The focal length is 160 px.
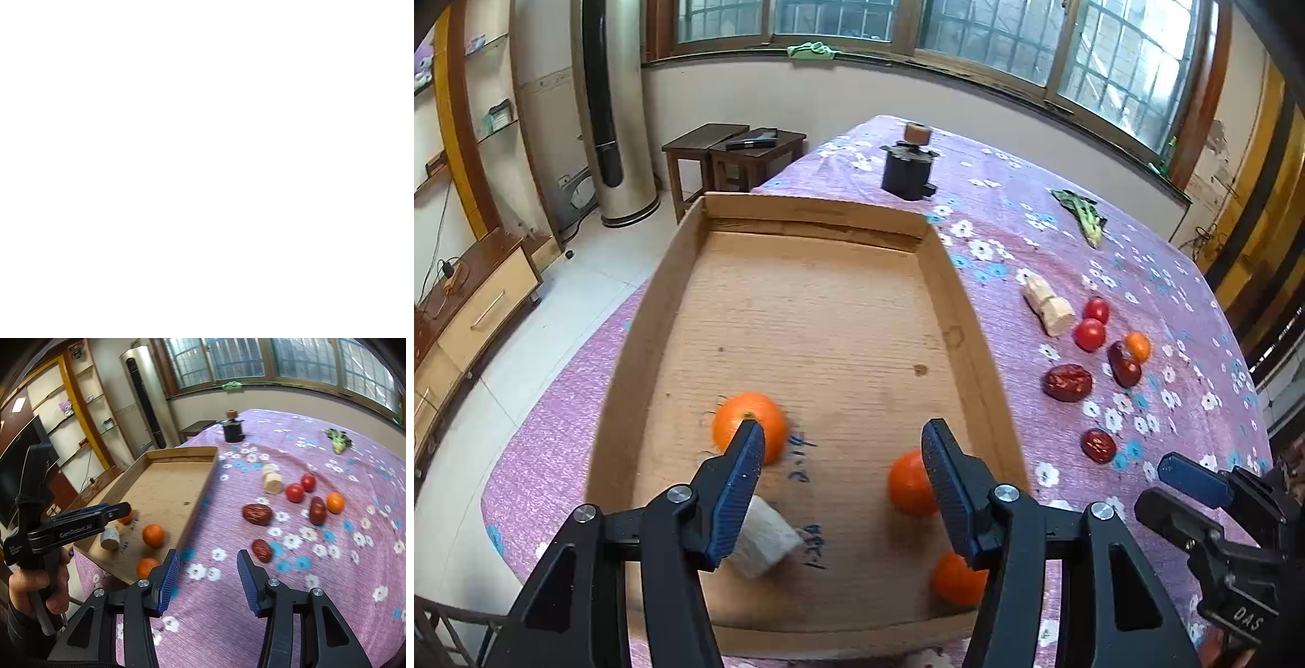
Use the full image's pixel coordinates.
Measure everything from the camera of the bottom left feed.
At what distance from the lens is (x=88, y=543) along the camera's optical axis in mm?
238

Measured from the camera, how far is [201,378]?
4.544ft

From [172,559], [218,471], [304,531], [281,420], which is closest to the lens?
[172,559]

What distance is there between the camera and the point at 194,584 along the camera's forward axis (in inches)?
6.90

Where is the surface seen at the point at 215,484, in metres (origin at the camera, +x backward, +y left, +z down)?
(-0.293, -0.017, -0.054)

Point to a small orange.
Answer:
[334, 502]

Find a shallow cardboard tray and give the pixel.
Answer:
(203, 480)

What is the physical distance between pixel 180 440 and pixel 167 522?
2.10 metres

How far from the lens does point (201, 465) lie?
0.34m

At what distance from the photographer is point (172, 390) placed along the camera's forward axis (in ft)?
5.04

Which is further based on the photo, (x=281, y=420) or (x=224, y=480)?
(x=281, y=420)

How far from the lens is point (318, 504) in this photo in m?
0.18

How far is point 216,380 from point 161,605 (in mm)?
1871

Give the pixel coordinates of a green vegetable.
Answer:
(338, 441)

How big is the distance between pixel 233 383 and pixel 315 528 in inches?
58.27

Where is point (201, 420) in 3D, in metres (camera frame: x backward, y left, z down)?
(-1.613, 0.061, -1.084)

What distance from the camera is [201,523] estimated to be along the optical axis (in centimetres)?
23.8

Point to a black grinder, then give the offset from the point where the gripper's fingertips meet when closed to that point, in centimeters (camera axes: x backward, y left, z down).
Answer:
(232, 429), offset (-25.0, -6.9, -26.2)

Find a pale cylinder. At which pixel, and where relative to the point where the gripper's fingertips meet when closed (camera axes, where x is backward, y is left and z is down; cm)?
(110, 539), offset (-8.0, 15.2, 0.4)

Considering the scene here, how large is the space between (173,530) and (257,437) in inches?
14.25

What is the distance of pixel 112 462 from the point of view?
1687mm

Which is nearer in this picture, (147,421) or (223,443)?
(223,443)
